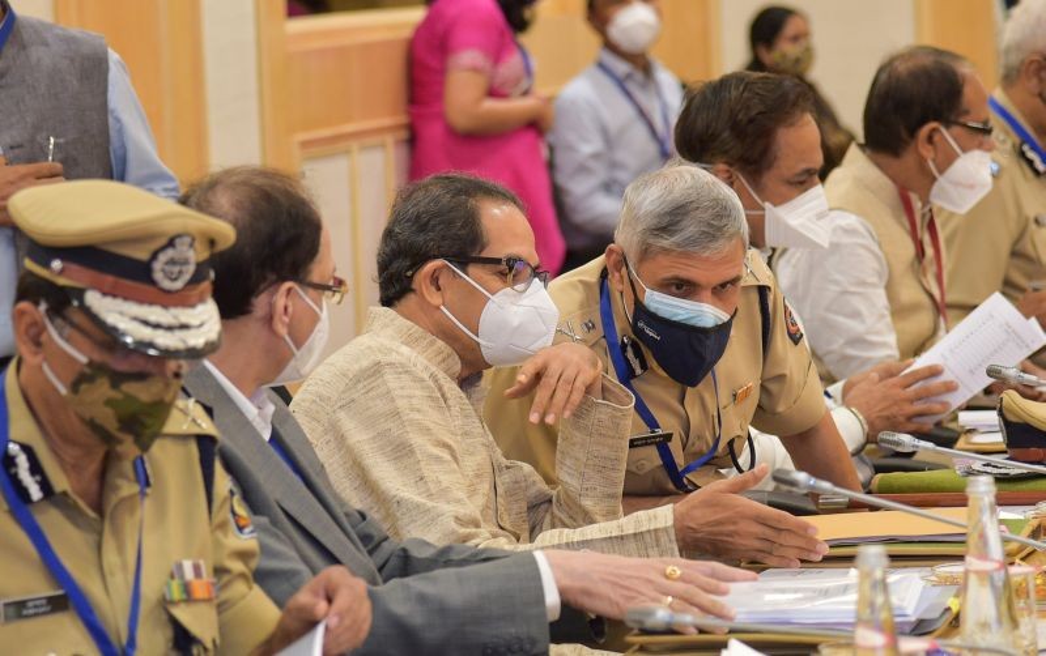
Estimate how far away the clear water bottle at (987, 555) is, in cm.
360.4
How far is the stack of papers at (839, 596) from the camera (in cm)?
412.9
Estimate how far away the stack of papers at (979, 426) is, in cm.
674.2
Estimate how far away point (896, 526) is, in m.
4.963
